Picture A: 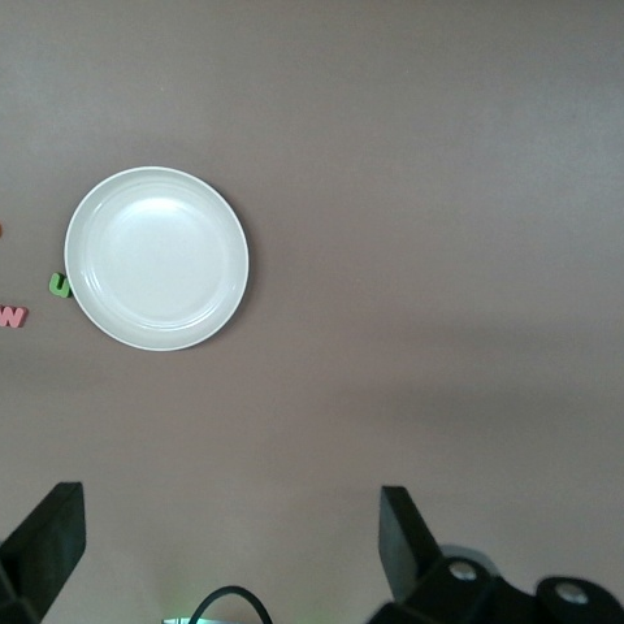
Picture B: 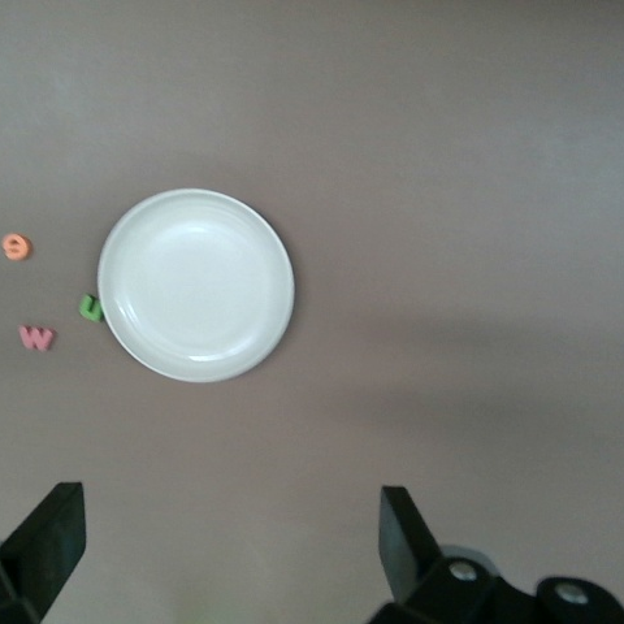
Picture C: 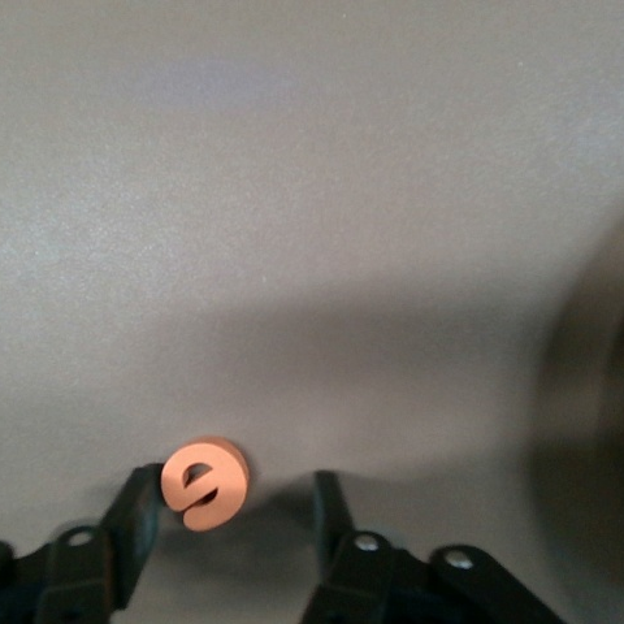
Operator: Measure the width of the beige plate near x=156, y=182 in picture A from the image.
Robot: 19.9 centimeters
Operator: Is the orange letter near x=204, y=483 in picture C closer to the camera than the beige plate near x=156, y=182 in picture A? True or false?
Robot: true
